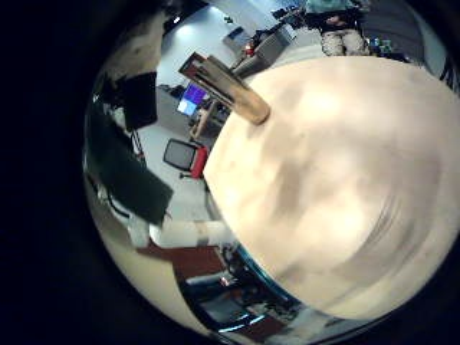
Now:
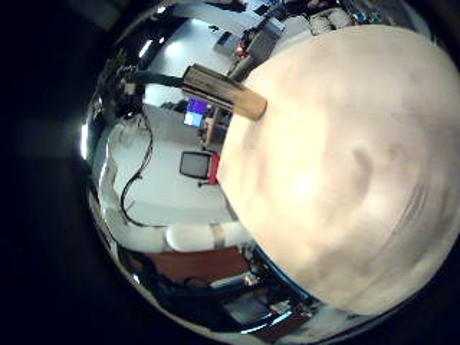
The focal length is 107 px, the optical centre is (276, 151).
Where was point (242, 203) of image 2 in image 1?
[228, 202]
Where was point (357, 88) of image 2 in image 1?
[355, 115]
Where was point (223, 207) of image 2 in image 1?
[201, 203]
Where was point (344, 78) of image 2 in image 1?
[346, 103]
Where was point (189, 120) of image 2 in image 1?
[182, 107]
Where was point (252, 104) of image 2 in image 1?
[255, 107]
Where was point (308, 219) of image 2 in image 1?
[295, 224]
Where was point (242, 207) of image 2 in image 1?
[228, 207]
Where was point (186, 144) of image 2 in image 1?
[174, 132]
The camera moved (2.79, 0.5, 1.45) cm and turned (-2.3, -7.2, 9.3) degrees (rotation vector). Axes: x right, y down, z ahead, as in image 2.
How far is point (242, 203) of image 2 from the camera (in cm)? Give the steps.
Same point in image 1: (228, 202)
Lens distortion: too large to triangulate
Depth by eye ≈ 36.6 cm
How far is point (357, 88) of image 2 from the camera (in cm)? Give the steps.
Same point in image 1: (355, 115)
Lens distortion: too large to triangulate
Depth by eye ≈ 16.3 cm
